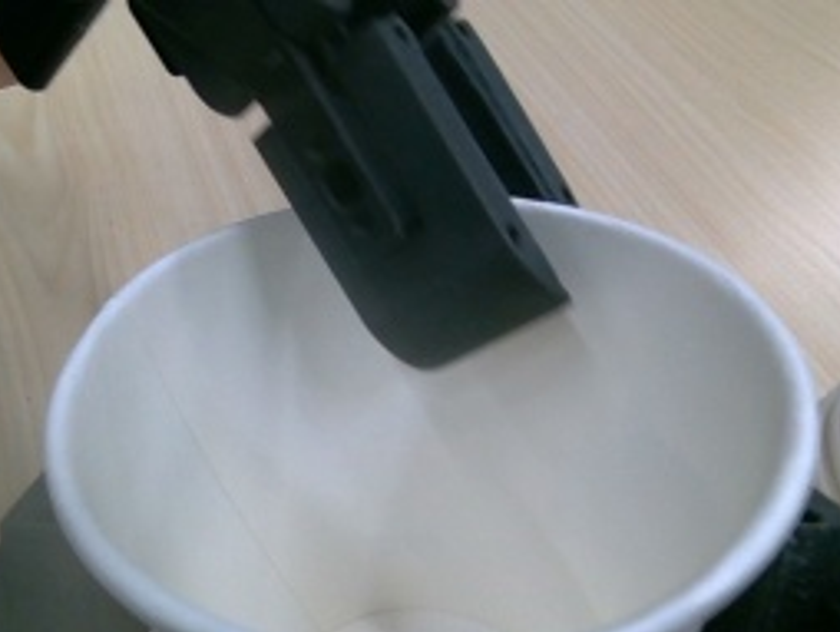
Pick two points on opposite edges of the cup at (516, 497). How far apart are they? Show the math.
Physical span ≈ 6.0 cm
Endpoints: (51, 497), (805, 497)
Span in the image = 805 − 51 = 754 px
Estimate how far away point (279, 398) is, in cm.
9.4
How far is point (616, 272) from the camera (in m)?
0.079
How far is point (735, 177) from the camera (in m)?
0.323
